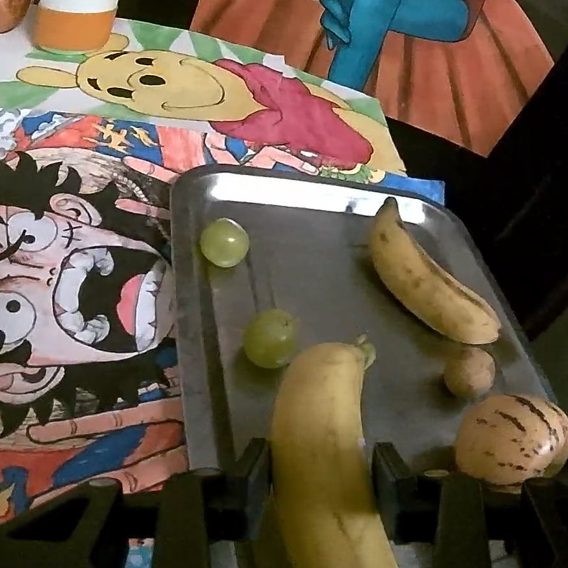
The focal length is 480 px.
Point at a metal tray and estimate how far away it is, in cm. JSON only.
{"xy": [317, 277], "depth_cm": 27.4}
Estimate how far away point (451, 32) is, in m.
0.660
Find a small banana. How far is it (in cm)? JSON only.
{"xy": [427, 284], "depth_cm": 26.4}
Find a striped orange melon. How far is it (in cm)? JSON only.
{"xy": [511, 439], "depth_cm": 18.5}
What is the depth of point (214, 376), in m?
0.201
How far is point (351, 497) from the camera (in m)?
0.140
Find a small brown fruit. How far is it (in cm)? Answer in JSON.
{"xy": [470, 375], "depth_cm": 23.8}
